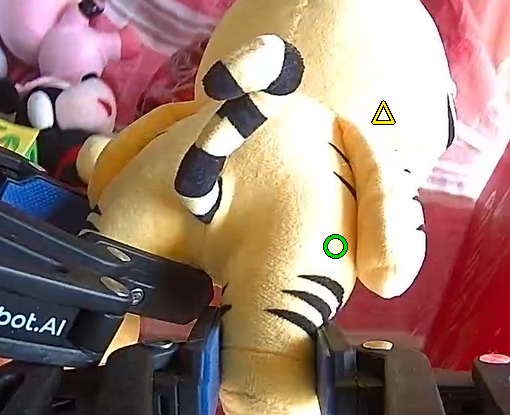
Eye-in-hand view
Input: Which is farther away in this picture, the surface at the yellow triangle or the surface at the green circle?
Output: The surface at the yellow triangle
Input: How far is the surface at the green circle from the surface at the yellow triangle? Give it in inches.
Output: 1.8 in
